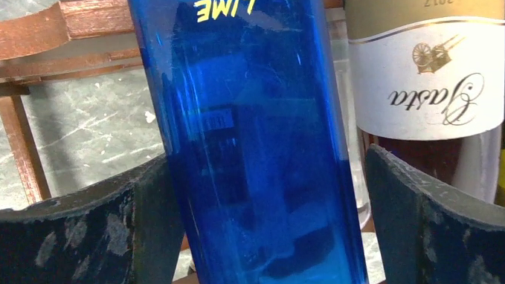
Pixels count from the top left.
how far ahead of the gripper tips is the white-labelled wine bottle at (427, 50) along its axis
Still 2.3 cm.
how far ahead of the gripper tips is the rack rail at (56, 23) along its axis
Still 2.1 cm.
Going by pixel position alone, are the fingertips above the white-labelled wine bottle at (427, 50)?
No.
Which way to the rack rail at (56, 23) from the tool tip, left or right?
Going by the photo, left.
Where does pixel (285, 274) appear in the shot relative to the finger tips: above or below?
Pixel (285, 274) appears below the finger tips in the shot.
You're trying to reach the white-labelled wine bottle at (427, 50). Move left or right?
For the white-labelled wine bottle at (427, 50), it's right.
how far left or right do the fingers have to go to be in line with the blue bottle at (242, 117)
1.0 cm to the left, more or less.
